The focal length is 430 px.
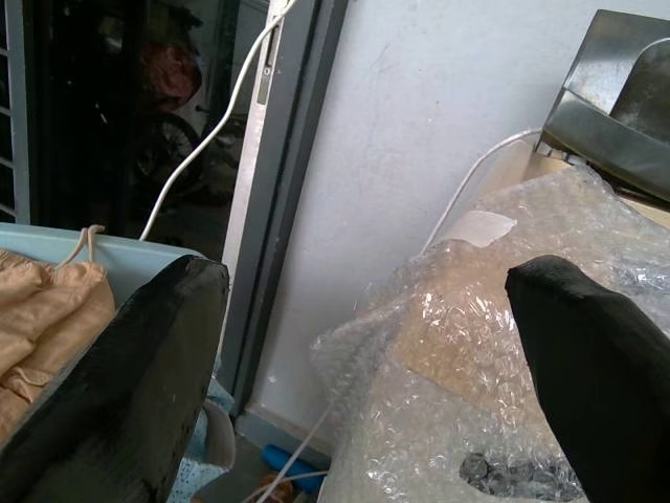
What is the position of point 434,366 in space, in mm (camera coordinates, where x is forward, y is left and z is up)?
(208, -48, -59)

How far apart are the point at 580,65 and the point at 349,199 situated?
16.63 inches

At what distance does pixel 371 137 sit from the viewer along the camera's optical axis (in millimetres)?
754

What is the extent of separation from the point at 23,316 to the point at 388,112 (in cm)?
59.1

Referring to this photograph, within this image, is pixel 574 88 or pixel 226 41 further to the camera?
pixel 226 41

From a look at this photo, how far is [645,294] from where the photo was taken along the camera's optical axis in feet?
0.64

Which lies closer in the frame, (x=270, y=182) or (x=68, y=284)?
(x=68, y=284)

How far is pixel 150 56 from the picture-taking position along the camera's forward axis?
3.402 ft

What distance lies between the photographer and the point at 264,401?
1.00 m

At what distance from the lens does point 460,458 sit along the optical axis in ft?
0.63

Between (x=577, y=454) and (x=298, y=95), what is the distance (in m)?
0.73

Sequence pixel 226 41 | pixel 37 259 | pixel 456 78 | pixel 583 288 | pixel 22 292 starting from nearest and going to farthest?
pixel 583 288, pixel 22 292, pixel 37 259, pixel 456 78, pixel 226 41

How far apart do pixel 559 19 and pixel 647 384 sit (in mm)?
682

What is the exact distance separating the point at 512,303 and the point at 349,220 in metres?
0.71

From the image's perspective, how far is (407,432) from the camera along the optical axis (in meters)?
0.21

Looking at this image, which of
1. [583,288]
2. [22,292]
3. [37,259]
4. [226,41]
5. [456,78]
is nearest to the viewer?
[583,288]

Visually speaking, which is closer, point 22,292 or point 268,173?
point 22,292

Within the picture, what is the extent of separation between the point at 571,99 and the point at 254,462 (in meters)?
0.91

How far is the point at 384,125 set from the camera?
0.74 meters

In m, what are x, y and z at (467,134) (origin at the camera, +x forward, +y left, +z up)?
(0.693, -0.213, 0.178)

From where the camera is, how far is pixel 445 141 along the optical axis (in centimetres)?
71.0

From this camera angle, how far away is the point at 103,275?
0.41 metres

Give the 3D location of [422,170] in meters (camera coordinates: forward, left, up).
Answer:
(0.737, -0.149, 0.128)
